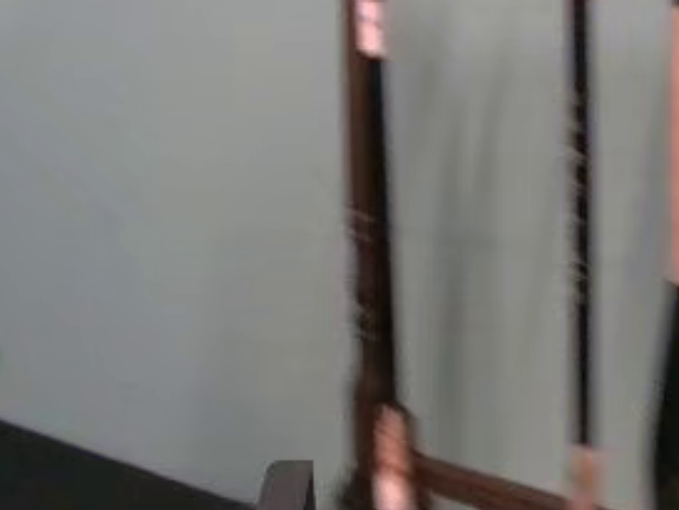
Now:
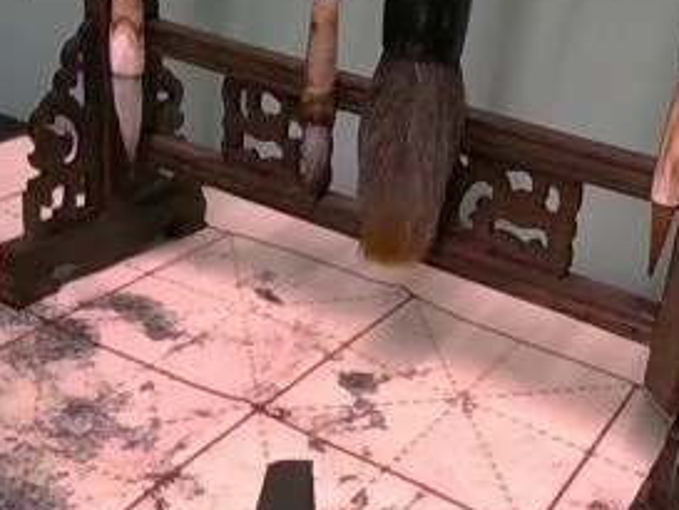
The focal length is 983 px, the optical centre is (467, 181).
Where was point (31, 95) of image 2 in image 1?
hidden
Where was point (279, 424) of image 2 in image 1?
out of view
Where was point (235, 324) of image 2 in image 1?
out of view
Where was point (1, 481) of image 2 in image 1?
out of view
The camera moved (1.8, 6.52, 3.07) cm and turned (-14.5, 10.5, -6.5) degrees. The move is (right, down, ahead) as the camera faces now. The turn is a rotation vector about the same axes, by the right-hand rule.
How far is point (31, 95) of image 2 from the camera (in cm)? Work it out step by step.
Match in image 1: hidden, so can't triangulate
Estimated depth ≈ 55.1 cm
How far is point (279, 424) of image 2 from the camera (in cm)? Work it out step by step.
Match in image 1: out of view, so can't triangulate
Estimated depth ≈ 32.2 cm
